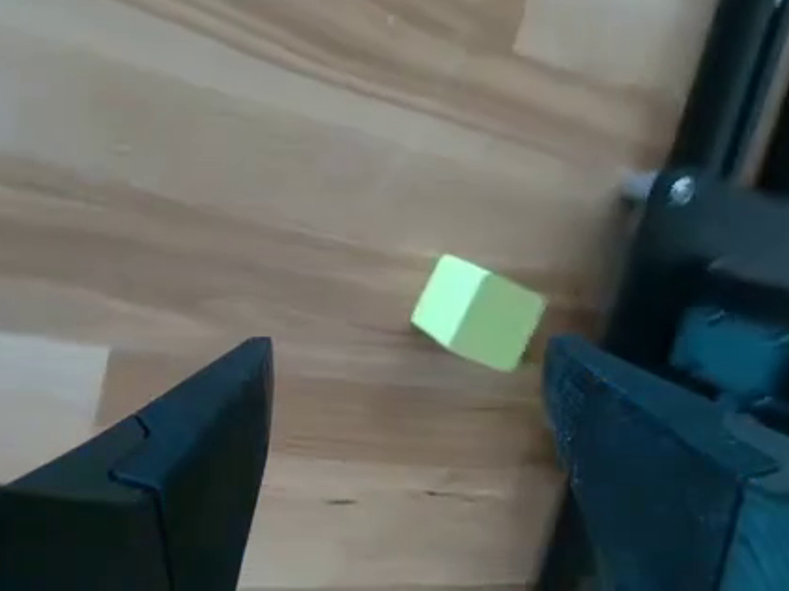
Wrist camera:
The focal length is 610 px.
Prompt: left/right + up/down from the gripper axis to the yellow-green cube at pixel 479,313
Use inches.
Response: 1.2 inches to the right, 1.4 inches down

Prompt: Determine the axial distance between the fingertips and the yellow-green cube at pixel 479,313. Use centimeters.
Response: 9.1 centimeters

